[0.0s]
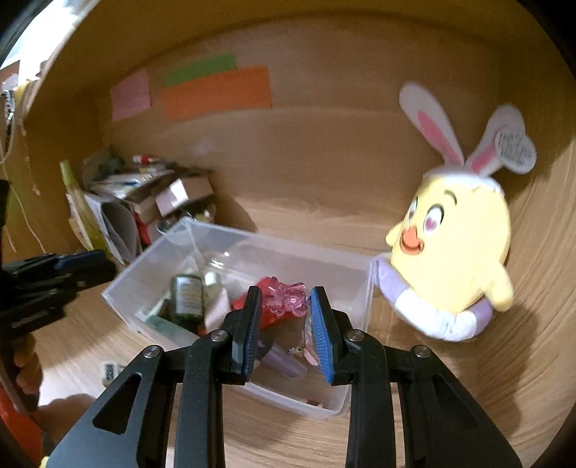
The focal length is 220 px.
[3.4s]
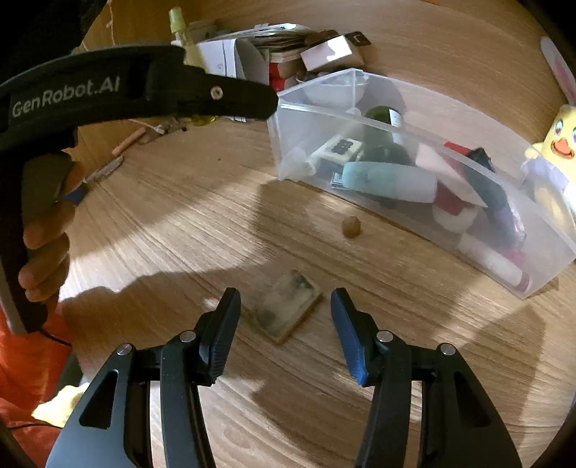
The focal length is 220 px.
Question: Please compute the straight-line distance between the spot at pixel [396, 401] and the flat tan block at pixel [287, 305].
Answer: About 81 millimetres.

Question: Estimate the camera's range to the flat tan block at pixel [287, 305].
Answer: The depth is 119 millimetres.

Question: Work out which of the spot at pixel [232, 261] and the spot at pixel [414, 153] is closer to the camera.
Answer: The spot at pixel [414, 153], by the look of it.

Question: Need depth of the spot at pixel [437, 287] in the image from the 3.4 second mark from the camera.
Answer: Maybe 121 millimetres.

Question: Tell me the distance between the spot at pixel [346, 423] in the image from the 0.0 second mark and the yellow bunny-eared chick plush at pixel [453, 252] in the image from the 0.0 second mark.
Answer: Estimated: 182 millimetres.

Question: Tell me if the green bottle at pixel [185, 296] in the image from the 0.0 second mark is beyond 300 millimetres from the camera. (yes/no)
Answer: no

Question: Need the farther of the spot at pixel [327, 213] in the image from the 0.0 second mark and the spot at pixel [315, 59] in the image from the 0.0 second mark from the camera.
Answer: It would be the spot at pixel [327, 213] in the image from the 0.0 second mark.

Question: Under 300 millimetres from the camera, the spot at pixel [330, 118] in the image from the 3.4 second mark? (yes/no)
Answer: yes

